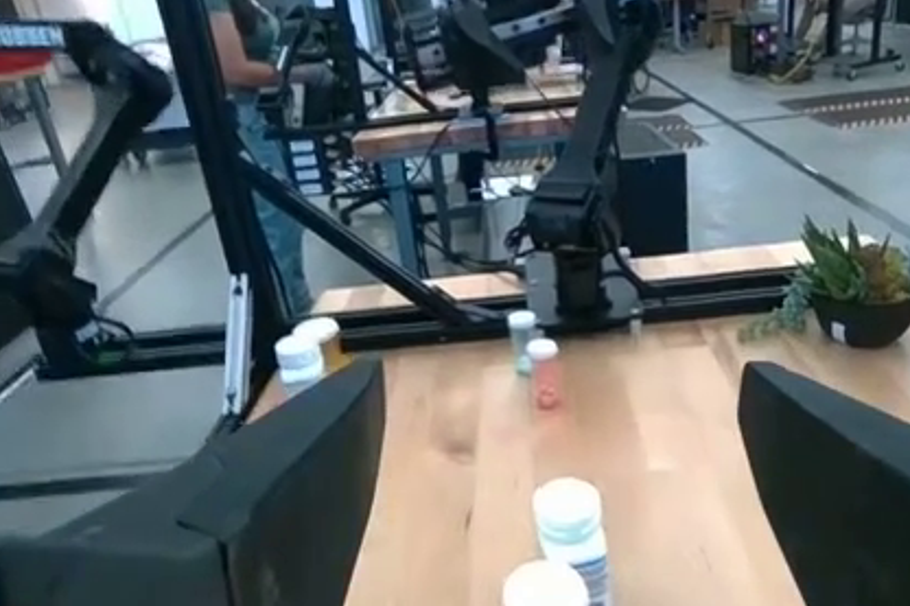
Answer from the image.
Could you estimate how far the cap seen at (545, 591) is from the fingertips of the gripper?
0.315 metres
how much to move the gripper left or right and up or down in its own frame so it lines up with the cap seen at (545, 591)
right: 0.011 metres, then down: 0.241 metres
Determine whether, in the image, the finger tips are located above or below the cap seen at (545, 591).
above
